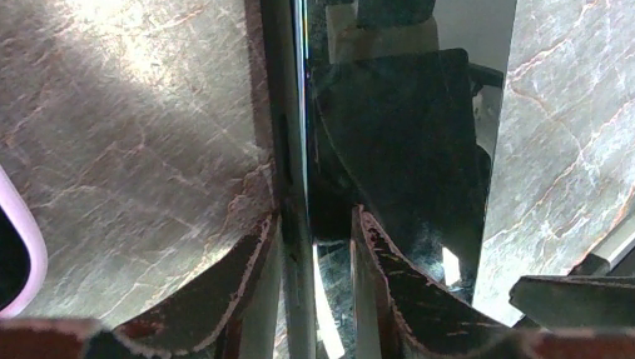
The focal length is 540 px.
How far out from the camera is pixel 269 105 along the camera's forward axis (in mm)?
138

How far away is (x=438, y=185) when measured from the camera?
0.173 meters

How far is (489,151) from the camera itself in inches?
7.18

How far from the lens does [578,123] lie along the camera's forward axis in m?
0.236

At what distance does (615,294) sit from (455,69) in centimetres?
9.6

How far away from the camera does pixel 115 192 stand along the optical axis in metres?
0.123

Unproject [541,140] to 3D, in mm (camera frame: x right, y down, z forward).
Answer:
(93, -16, 223)

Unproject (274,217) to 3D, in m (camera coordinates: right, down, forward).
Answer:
(-0.011, 0.010, 0.140)

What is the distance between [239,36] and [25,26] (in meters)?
0.045

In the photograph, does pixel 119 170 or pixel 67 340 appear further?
pixel 119 170

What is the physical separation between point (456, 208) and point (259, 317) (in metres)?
0.105

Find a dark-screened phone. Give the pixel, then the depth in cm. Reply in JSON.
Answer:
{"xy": [408, 70], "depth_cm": 14.7}

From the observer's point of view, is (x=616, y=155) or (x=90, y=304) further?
(x=616, y=155)

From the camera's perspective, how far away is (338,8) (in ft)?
0.413

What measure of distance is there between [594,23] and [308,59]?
0.148 m

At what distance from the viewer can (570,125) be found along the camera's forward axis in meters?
0.233

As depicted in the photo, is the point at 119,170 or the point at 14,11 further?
the point at 119,170

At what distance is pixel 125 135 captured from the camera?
119 mm
